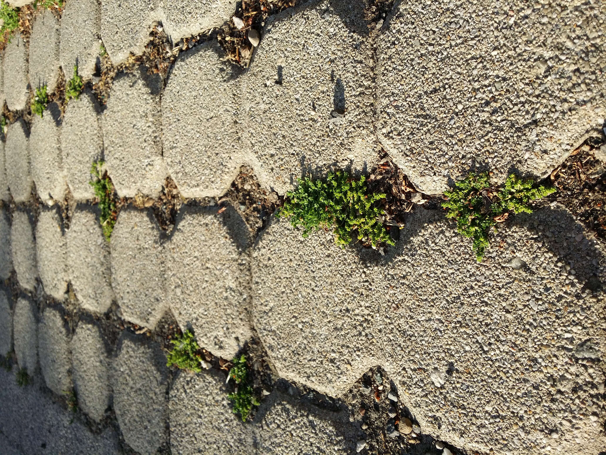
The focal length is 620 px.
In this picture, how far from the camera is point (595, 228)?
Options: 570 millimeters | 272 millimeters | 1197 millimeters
570 millimeters
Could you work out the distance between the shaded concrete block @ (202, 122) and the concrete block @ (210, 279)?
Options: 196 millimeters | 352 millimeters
196 millimeters
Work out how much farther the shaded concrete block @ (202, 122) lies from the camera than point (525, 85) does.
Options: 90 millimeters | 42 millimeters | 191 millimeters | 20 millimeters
191 millimeters
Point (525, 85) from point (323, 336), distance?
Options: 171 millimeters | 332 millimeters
332 millimeters
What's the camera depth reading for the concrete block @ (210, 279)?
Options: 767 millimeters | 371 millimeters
767 millimeters
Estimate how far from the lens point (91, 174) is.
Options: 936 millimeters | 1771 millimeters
936 millimeters
